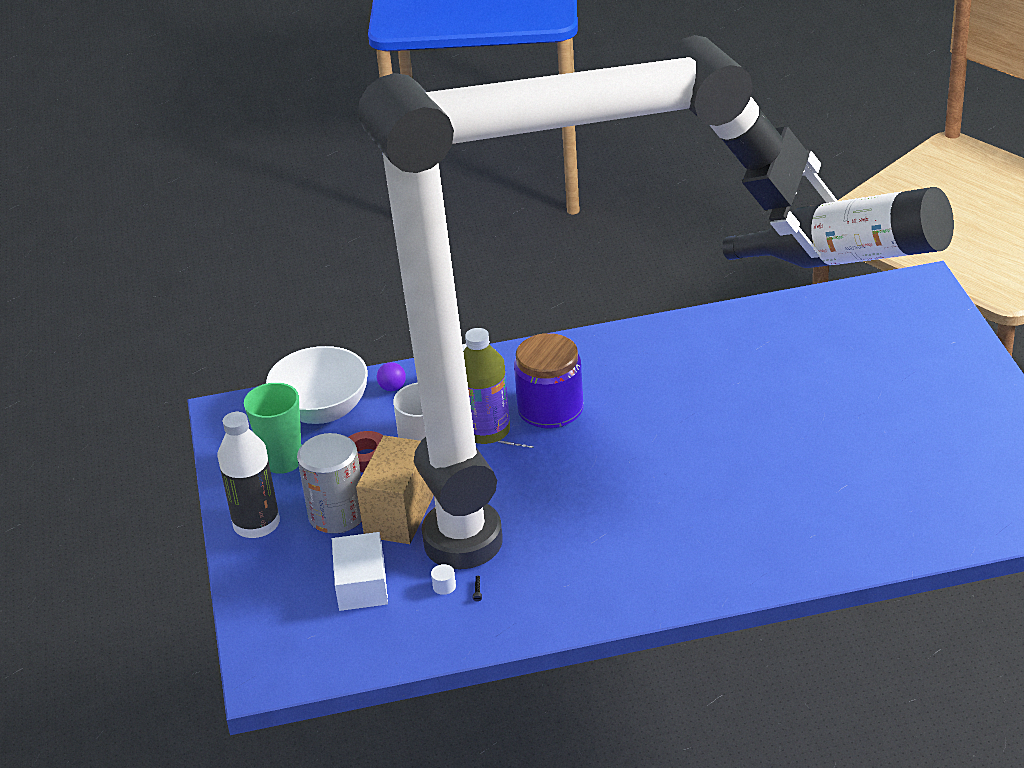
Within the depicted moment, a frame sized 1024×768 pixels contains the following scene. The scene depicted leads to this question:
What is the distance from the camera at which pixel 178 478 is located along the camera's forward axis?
3.535 m

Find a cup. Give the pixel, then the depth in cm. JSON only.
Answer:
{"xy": [276, 423], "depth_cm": 237.6}

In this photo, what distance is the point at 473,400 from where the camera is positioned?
2.415 meters

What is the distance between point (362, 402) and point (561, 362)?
0.986 feet

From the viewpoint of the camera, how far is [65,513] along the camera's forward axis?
136.97 inches

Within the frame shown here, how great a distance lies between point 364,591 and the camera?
2.221 meters

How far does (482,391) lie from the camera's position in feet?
7.886

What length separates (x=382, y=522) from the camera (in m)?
2.307

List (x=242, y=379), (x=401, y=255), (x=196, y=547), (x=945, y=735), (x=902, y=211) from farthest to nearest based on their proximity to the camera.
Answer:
(x=242, y=379), (x=196, y=547), (x=945, y=735), (x=902, y=211), (x=401, y=255)

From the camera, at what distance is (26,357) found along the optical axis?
3.868 m

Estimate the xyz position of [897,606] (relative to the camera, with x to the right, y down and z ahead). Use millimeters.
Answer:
(652, 377, 3151)

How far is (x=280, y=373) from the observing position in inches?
100.07

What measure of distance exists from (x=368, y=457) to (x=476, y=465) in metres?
0.274

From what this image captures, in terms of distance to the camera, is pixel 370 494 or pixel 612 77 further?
pixel 370 494

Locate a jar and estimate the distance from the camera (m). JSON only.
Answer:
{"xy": [548, 380], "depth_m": 2.421}

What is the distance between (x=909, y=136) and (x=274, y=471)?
233.7 cm

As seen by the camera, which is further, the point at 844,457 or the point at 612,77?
the point at 844,457

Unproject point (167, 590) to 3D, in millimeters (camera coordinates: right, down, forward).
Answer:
(-611, 366, 3300)

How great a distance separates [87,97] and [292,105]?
0.541m
